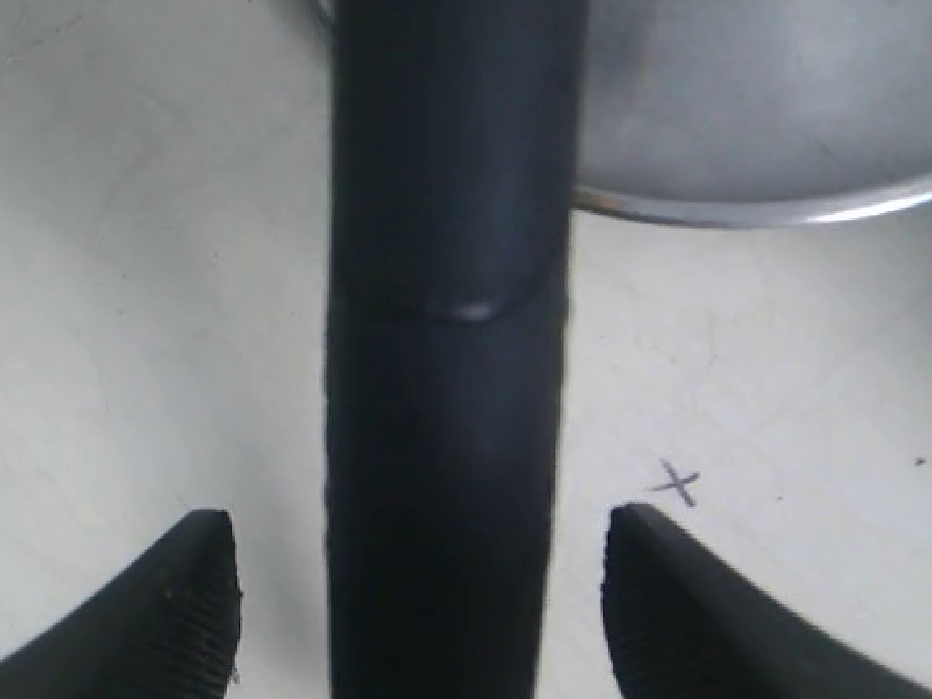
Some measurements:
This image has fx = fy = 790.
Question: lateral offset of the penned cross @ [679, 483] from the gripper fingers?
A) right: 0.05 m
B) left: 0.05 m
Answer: A)

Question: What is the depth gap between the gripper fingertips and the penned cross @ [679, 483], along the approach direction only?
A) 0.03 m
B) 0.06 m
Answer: A)

